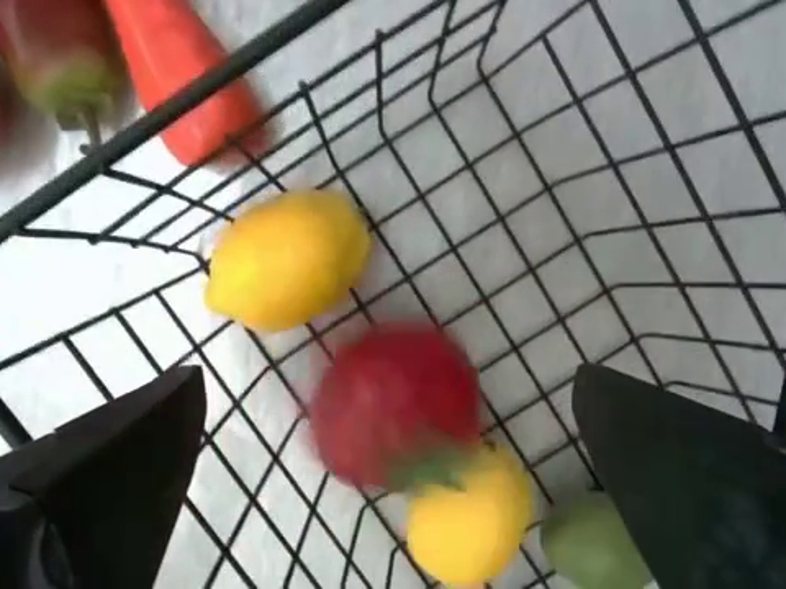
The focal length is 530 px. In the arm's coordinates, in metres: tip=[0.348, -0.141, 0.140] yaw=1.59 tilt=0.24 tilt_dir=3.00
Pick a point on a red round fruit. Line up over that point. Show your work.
Red round fruit: at (393, 401)
Going straight down, the gripper lands at: (352, 307)
Error right in the picture ≈ 0.009 m
Error up in the picture ≈ -0.021 m
Picture right, in the arm's axes = (cos(yaw), sin(yaw)) = (cos(1.59), sin(1.59)) = (-0.019, 1.000)
Picture up, in the arm's axes = (-sin(yaw), cos(yaw)) = (-1.000, -0.019)
Move = error right * picture right + error up * picture up = 0.009 * (-0.019, 1.000) + (-0.021) * (-1.000, -0.019) = (0.021, 0.009) m
Target = tip + move = (0.348, -0.141) + (0.021, 0.009) = (0.369, -0.132) m
Length of the move = sqrt(0.021^2 + 0.009^2) = 0.023 m
Already lined up (within 0.02 m)? 0.023 >= 0.02, so no
